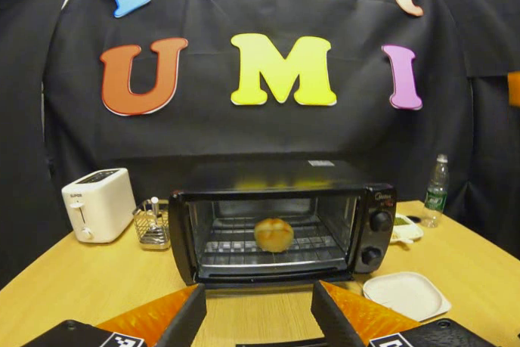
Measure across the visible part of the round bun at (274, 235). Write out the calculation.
True size ≈ 6.4 cm
Edge pixels: (254, 235), (293, 235)
Apparent size = 293 - 254 = 39 px
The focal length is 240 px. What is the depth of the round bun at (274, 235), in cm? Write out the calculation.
Depth = focal length × true size / apparent size = 240 × 6.4 / 39 = 39.4 cm
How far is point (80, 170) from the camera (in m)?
0.670
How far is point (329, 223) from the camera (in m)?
0.433
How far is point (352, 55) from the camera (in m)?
0.670
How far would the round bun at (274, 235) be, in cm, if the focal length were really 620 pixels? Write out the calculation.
Depth = focal length × true size / apparent size = 620 × 6.4 / 39 = 101.7 cm
